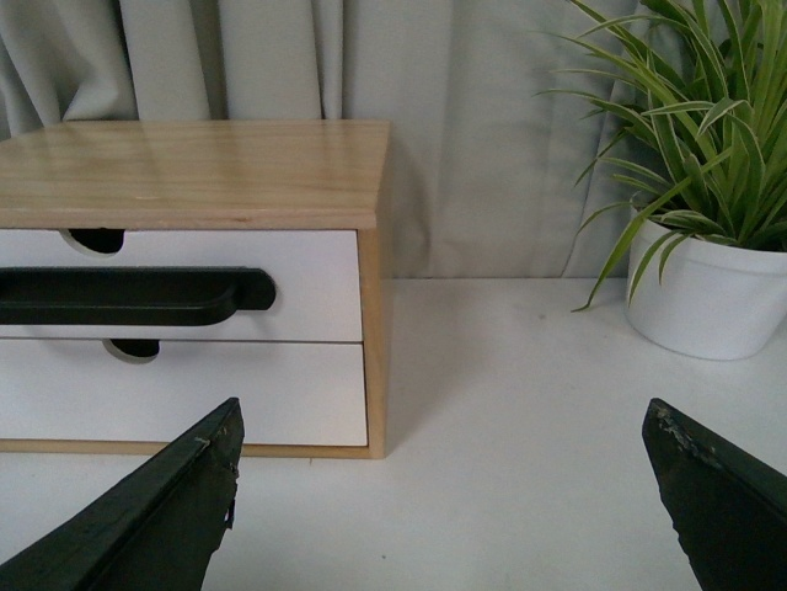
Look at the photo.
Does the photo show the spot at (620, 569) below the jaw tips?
yes
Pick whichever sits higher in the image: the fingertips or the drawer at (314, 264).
the drawer at (314, 264)
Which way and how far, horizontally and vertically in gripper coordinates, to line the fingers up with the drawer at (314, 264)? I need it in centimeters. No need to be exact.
6 to the left, 6 down
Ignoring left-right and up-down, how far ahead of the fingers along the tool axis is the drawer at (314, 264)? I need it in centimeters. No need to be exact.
19
